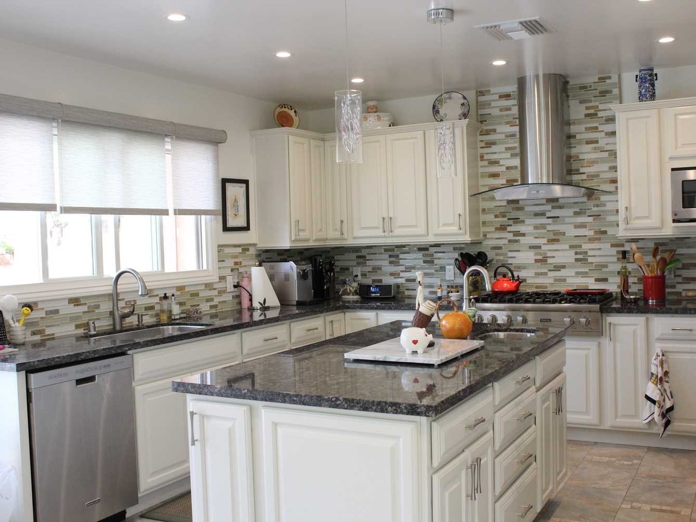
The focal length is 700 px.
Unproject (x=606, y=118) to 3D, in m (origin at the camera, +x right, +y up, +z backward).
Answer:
(1.89, 1.04, -5.12)

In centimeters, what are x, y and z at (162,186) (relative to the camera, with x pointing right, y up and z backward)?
(-122, 49, -462)

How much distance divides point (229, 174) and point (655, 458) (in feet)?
11.4

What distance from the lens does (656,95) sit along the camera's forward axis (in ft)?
16.0

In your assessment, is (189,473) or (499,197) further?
(499,197)

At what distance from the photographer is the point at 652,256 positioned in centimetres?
488

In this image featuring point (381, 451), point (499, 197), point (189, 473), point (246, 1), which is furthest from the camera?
point (499, 197)

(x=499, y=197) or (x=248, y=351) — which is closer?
(x=248, y=351)

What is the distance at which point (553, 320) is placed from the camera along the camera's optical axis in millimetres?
4643

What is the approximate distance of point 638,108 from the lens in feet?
15.4

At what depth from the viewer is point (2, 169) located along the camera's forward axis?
3.65m

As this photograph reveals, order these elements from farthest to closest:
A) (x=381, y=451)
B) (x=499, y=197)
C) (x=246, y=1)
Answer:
(x=499, y=197) > (x=246, y=1) > (x=381, y=451)

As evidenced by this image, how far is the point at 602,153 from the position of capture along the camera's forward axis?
16.9 feet

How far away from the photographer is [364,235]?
5.62 m

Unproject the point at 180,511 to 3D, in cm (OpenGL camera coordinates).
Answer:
(-89, -133, -373)

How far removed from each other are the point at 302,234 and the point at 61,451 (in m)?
2.62

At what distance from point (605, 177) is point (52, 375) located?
3.95m

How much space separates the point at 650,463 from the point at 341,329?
2.30 m

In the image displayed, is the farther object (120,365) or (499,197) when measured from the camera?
(499,197)

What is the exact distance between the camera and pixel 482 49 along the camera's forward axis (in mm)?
4276

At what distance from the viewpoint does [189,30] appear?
3645mm

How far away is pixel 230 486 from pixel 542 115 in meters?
3.67

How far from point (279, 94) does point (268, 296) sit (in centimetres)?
154
